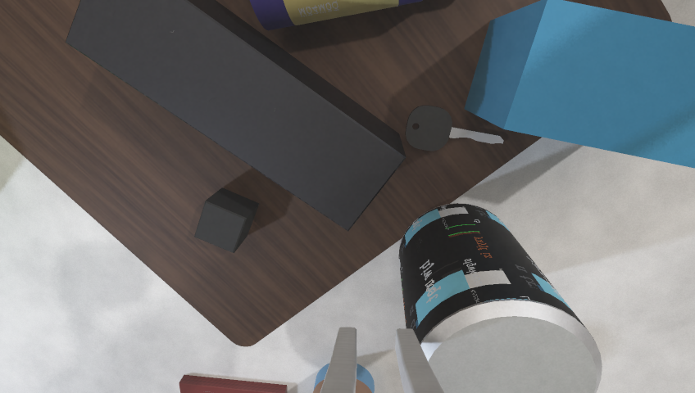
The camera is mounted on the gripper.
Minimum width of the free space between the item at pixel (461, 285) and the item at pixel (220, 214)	9.8 cm
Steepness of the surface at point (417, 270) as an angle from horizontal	90°
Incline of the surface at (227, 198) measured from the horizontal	90°
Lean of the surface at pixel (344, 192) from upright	90°
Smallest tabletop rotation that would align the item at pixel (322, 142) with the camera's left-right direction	35°
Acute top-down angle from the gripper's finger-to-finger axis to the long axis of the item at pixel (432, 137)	9°
